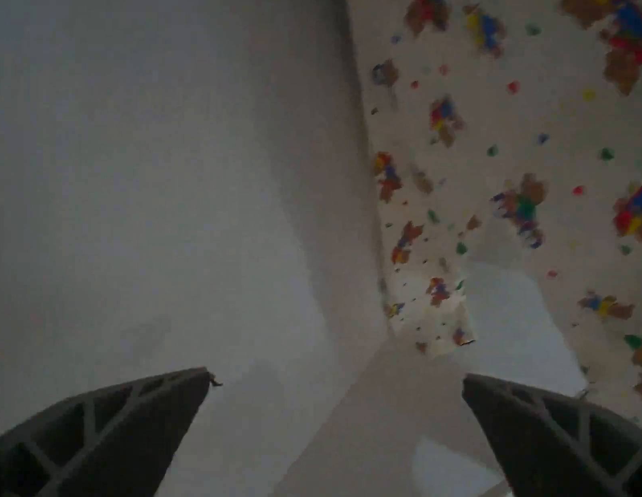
Pixel (362, 473) to pixel (242, 167), how far in cm? Use a full sentence. Answer: Going straight from pixel (362, 473) to pixel (242, 167) covers 53.7cm.
Pixel (79, 337) to pixel (241, 385), how far in cm? Use a full sentence. Answer: Going straight from pixel (79, 337) to pixel (241, 385) covers 24.5cm.
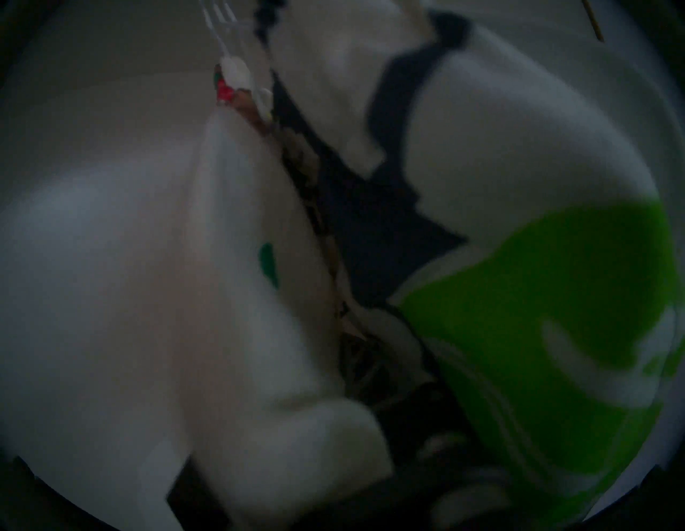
Pixel (90, 184) to pixel (197, 116), how far in cm? Use a full sentence. Answer: Going straight from pixel (90, 184) to pixel (197, 116) covers 20.3cm.
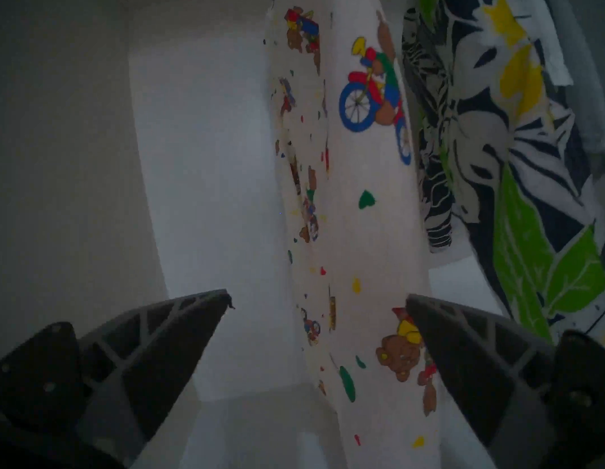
Pixel (133, 68) to pixel (242, 193), how far in cm? Use a full sentence. Answer: Going straight from pixel (133, 68) to pixel (242, 193) covers 37.1cm.
